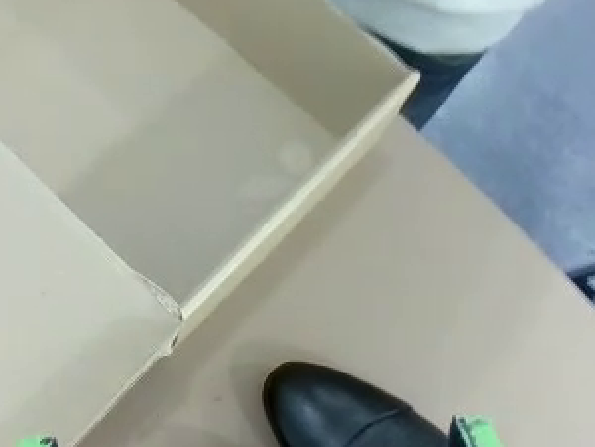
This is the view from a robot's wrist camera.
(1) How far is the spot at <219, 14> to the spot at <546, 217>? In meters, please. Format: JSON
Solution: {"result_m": 1.295}
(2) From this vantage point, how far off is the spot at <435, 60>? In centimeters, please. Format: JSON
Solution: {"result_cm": 69.7}
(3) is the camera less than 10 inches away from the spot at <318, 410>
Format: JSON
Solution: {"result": false}
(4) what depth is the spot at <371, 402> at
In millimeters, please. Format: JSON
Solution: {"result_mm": 443}
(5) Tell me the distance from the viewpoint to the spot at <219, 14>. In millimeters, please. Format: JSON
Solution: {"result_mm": 525}
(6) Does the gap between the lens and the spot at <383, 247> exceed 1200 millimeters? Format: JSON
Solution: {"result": false}
